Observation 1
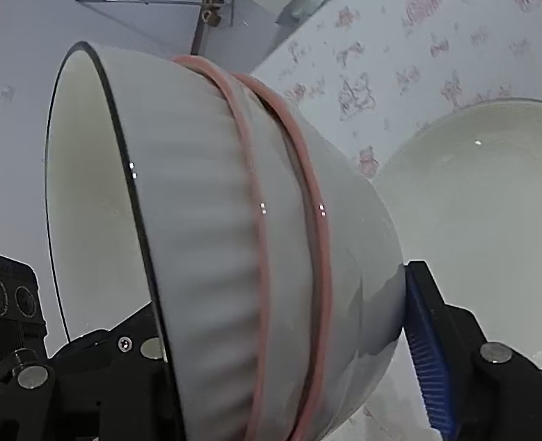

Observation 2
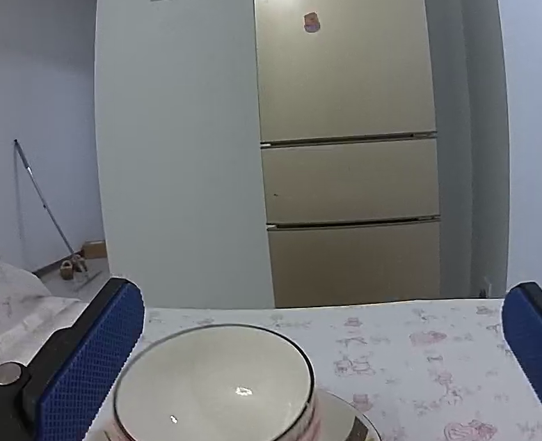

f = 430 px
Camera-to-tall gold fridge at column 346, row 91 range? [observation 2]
about 45.7 in

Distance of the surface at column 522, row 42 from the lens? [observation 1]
about 9.5 in

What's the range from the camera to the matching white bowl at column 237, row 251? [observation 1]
about 2.9 in

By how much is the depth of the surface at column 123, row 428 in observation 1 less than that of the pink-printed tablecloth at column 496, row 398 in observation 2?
10.9 in

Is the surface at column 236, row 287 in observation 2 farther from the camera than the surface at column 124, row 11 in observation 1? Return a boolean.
false

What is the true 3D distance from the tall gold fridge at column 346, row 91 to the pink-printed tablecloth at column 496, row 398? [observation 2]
about 38.7 in

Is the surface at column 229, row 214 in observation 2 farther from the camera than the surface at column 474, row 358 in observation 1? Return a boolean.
true

